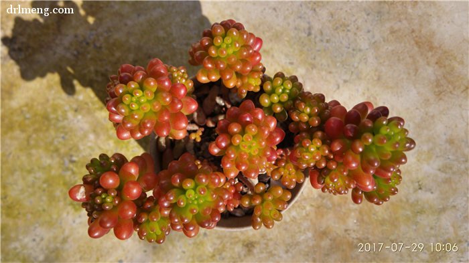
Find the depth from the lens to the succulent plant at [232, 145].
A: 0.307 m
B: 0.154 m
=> A
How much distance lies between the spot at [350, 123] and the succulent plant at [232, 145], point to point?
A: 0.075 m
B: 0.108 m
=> A
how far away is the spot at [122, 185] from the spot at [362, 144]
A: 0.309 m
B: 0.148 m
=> B
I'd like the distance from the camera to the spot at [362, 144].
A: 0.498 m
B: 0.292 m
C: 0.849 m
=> B
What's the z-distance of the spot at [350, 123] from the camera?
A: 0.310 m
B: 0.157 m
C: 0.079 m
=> A
